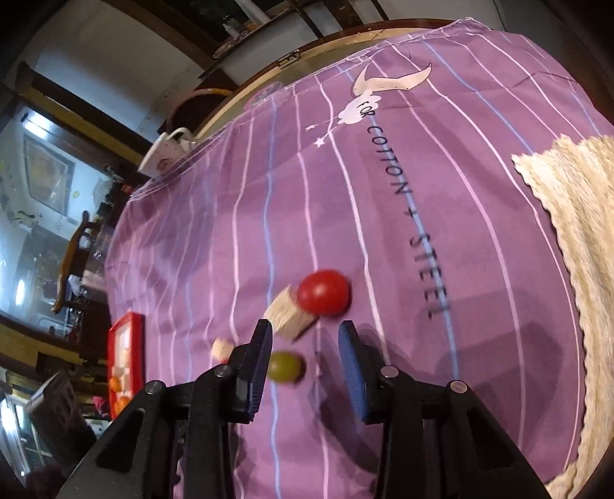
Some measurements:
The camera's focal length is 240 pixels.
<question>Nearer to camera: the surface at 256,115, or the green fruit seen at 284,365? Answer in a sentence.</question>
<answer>Looking at the surface at 256,115 and the green fruit seen at 284,365, the camera sits closer to the green fruit seen at 284,365.</answer>
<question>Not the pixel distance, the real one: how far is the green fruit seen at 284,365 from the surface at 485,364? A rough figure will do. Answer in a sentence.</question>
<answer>Going straight from the green fruit seen at 284,365 to the surface at 485,364 covers 5 inches.</answer>
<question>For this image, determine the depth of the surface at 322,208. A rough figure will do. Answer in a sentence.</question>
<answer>Looking through the camera, the surface at 322,208 is about 7 inches away.</answer>
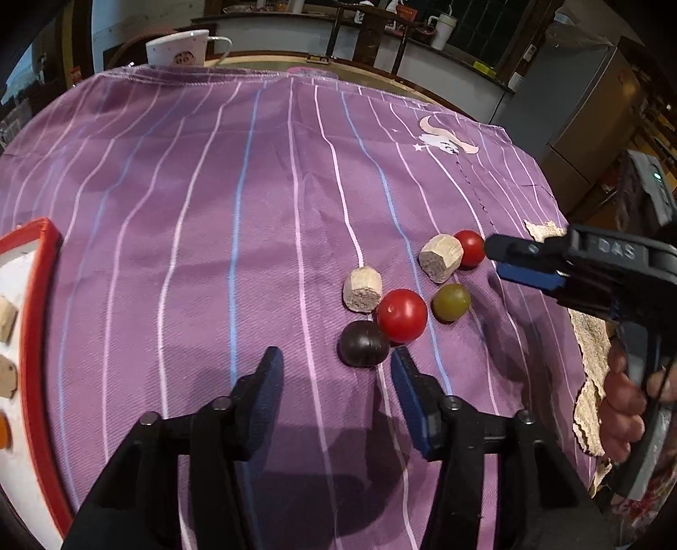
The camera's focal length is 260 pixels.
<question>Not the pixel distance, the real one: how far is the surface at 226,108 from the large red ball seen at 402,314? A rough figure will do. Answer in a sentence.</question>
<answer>Going straight from the surface at 226,108 to the large red ball seen at 402,314 covers 12 inches.</answer>
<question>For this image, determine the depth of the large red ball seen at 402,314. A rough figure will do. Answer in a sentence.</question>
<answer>Looking through the camera, the large red ball seen at 402,314 is about 6 inches away.</answer>
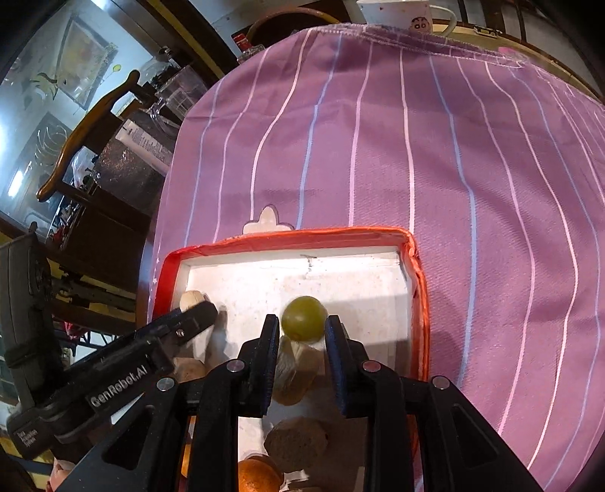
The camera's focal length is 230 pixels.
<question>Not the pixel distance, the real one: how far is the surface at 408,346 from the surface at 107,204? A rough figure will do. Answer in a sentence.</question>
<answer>Going straight from the surface at 408,346 to the surface at 107,204 covers 25 inches.</answer>
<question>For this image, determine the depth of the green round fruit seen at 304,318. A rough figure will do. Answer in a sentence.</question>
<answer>Looking through the camera, the green round fruit seen at 304,318 is about 4 inches away.</answer>
